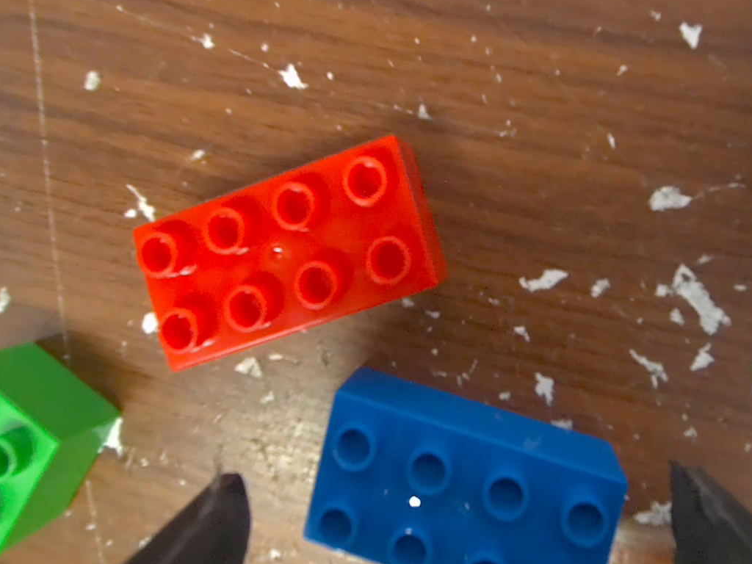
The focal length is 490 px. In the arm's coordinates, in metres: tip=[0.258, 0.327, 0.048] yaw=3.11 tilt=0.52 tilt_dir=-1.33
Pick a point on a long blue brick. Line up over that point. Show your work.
Long blue brick: at (466, 510)
Spot straight below the gripper: (449, 495)
Error right in the picture ≈ 0.003 m
Error up in the picture ≈ -0.002 m
Picture right, in the arm's axes = (cos(yaw), sin(yaw)) = (cos(3.11), sin(3.11)) = (-1.000, 0.032)
Picture up, in the arm's axes = (-sin(yaw), cos(yaw)) = (-0.032, -1.000)
Move = error right * picture right + error up * picture up = 0.003 * (-1.000, 0.032) + (-0.002) * (-0.032, -1.000) = (-0.003, 0.002) m
Target = tip + move = (0.258, 0.327) + (-0.003, 0.002) = (0.255, 0.329) m
Length of the move = sqrt((-0.003)^2 + 0.002^2) = 0.004 m
Lined up to begin with (within 0.02 m)? 0.004 < 0.02, so yes
